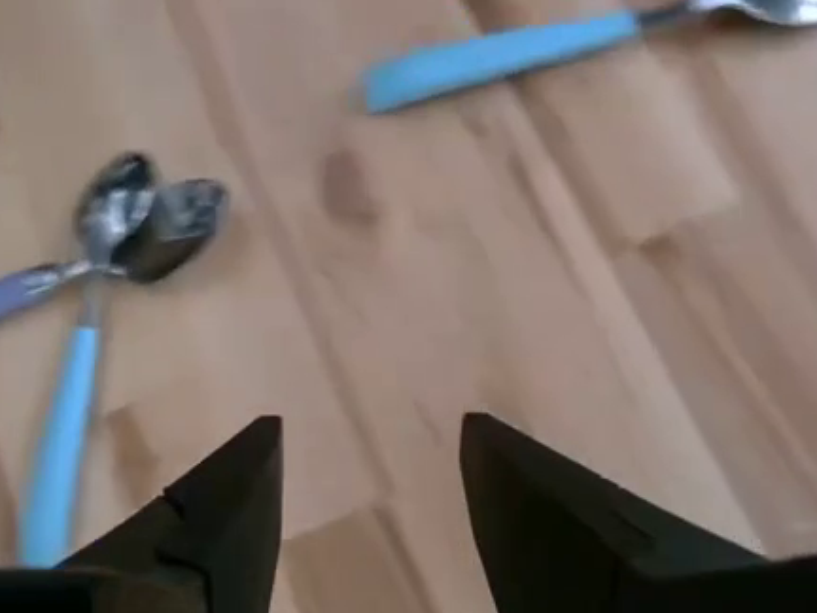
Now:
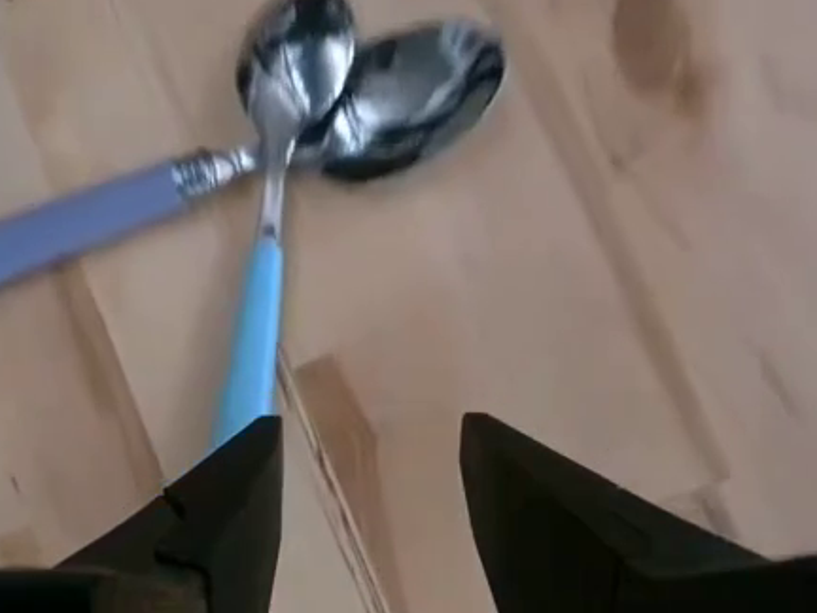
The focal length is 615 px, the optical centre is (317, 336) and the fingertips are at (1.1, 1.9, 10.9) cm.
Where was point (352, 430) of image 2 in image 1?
[139, 457]
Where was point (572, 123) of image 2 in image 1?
[290, 242]
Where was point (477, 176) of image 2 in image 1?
[228, 278]
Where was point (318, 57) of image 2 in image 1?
[136, 199]
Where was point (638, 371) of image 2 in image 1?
[332, 412]
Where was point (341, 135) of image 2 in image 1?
[138, 250]
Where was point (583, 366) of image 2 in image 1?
[295, 408]
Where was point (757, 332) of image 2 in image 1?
[412, 379]
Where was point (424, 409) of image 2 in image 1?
[187, 441]
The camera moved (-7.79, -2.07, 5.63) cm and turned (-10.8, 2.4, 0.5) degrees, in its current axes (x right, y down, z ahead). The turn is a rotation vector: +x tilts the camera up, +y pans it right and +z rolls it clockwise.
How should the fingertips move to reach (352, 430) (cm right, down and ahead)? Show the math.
Same point in image 1: (139, 457)
Lens distortion: small
Corrected for the turn = (139, 457) rotated by (10.8, -2.4, -0.5) degrees = (115, 342)
Shift in x = 115 − 352 = -237 px
Pixels from centre = 115 − 317 = -202 px
Depth = (focal length × move right − pixels from centre × move ahead) ÷ shift = (615 × (-7.79) − (-202) × 5.63) ÷ (-237) = (-4790.85 − (-1137.26)) ÷ (-237) = -3653.59 ÷ (-237) = 15.4 cm
Right of the camera = (x − centre x) × depth ÷ focal length = (352 − 317) × 15.4 ÷ 615 = 0.9 cm
Down from the camera = (y − centre y) × depth ÷ focal length = (430 − 336) × 15.4 ÷ 615 = 2.4 cm
From the fingertips = (right, down, depth) − fingertips = (0.9, 2.4, 15.4) − (1.1, 1.9, 10.9) = (-0.2, 0.5, 4.5) cm
Would closing now pinch that exact spot? no
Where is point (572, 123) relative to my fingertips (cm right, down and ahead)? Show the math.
Same point in image 1: (290, 242)
Lens distortion: small
Corrected for the turn = (290, 242) rotated by (10.8, -2.4, -0.5) degrees = (261, 118)
Shift in x = 261 − 572 = -311 px
Pixels from centre = 261 − 317 = -56 px
Depth = (focal length × move right − pixels from centre × move ahead) ÷ shift = (615 × (-7.79) − (-56) × 5.63) ÷ (-311) = (-4790.85 − (-315.28)) ÷ (-311) = -4475.57 ÷ (-311) = 14.4 cm
Right of the camera = (x − centre x) × depth ÷ focal length = (572 − 317) × 14.4 ÷ 615 = 6.0 cm
Down from the camera = (y − centre y) × depth ÷ focal length = (123 − 336) × 14.4 ÷ 615 = -5.0 cm
From the fingertips = (right, down, depth) − fingertips = (6.0, -5.0, 14.4) − (1.1, 1.9, 10.9) = (4.9, -6.9, 3.5) cm
Would closing now pinch that exact spot? no
